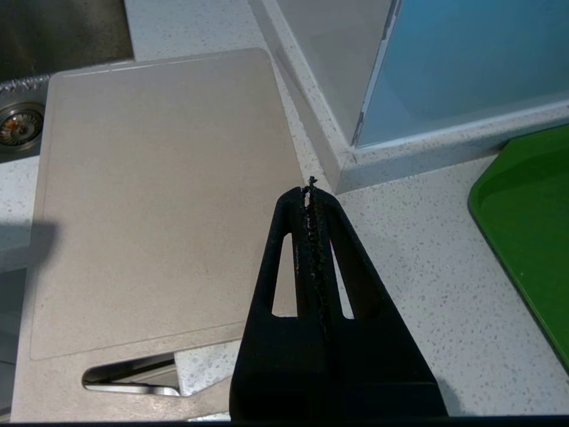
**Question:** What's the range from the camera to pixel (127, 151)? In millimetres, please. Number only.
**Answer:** 375

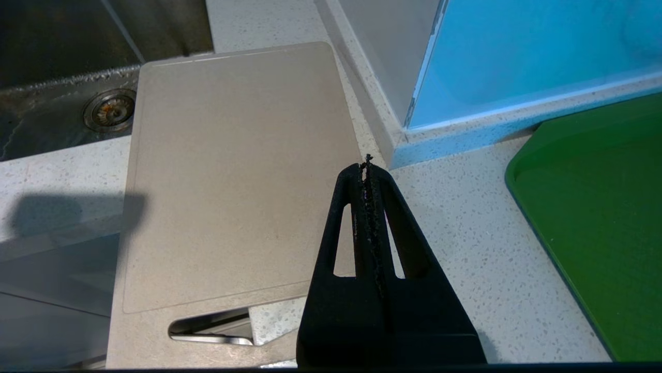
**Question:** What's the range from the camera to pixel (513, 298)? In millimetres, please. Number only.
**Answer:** 304

